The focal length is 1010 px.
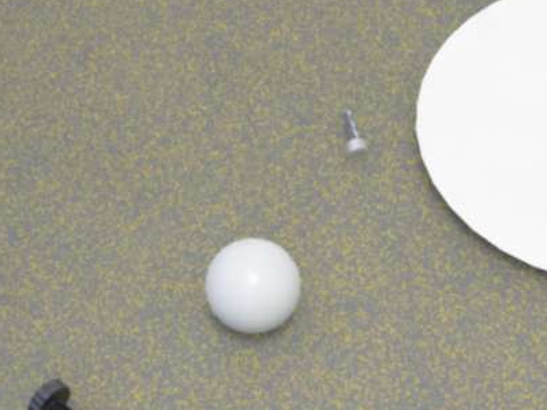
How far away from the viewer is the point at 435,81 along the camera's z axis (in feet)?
2.366

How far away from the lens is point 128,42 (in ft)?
2.572

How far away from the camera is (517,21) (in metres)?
0.746

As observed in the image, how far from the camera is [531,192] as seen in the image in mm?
684

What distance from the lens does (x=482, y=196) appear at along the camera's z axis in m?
0.675

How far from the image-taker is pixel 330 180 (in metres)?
0.705

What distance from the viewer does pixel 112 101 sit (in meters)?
0.756

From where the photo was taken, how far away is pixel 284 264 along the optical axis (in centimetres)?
61.7
